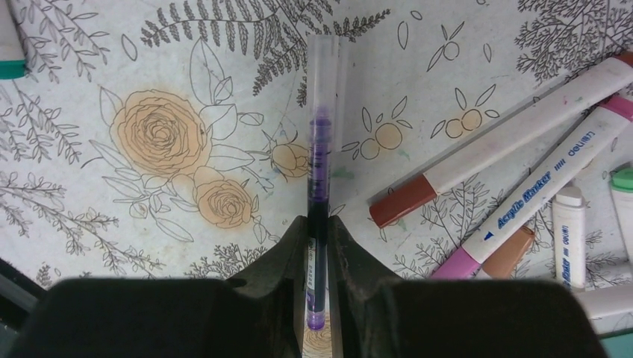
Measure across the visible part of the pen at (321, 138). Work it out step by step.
True span ~ 13.5 cm
Opposite edges: (318, 329), (323, 35)
Apparent span = sqrt((323 - 318)**2 + (329 - 35)**2) = 294 px
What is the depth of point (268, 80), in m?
0.130
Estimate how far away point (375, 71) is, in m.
0.130
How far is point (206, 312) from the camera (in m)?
0.032
